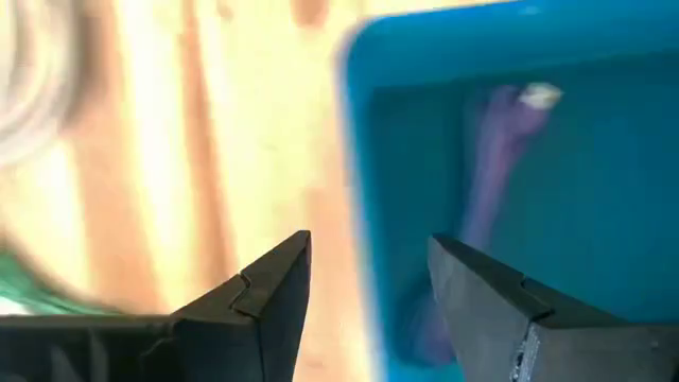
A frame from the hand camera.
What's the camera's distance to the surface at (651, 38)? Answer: 6.9 inches
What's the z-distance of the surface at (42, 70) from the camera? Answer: 7.9 inches
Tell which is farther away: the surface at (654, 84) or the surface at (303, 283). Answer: the surface at (654, 84)
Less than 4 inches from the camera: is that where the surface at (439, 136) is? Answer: no
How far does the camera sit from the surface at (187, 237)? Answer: 8.0 inches
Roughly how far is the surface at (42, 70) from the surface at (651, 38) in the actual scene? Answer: 13.3 inches
